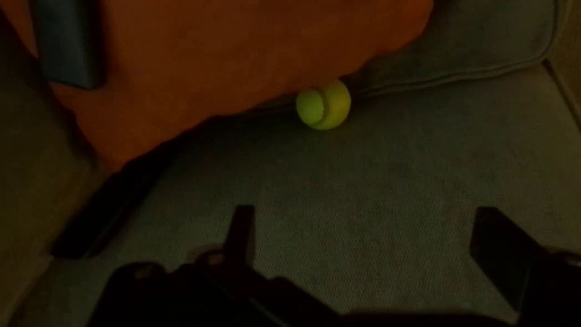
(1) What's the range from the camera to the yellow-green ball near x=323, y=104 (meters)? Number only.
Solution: 0.425
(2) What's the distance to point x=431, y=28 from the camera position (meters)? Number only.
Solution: 0.428
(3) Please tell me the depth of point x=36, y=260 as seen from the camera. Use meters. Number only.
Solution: 0.403
